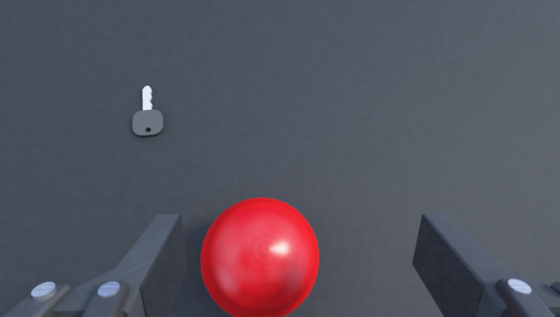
distance from camera to the key at (148, 117) - 234 mm.
distance from camera to the ball at (259, 259) - 144 mm.
distance from camera to point (16, 278) - 186 mm.
distance from camera to point (290, 29) - 293 mm.
distance from camera to point (63, 238) - 197 mm.
distance from camera to point (296, 137) - 248 mm.
depth to point (399, 38) - 306 mm.
lens-to-point (488, 125) distance - 278 mm.
